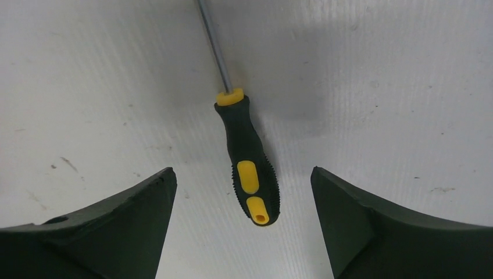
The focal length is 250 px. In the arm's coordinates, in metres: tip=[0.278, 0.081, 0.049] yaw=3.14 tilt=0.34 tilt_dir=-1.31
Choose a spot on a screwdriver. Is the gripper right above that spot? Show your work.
Screwdriver: pixel (256, 186)
Where the gripper would land: (246, 162)
Gap right in the image ≈ 0.007 m
Gap up in the image ≈ -0.016 m
Image right, in the arm's axes = (cos(yaw), sin(yaw)) = (cos(3.14), sin(3.14)) = (-1.000, 0.002)
Image up, in the arm's axes = (-sin(yaw), cos(yaw)) = (-0.002, -1.000)
Move = gap right × image right + gap up × image up = 0.007 × (-1.000, 0.002) + (-0.016) × (-0.002, -1.000) = (-0.007, 0.016) m
Goal = tip + move = (0.278, 0.081) + (-0.007, 0.016) = (0.271, 0.097) m
Distance to move = √((-0.007)² + 0.016²) = 0.017 m
Lined up (within 0.02 m)? 0.017 < 0.02, so yes
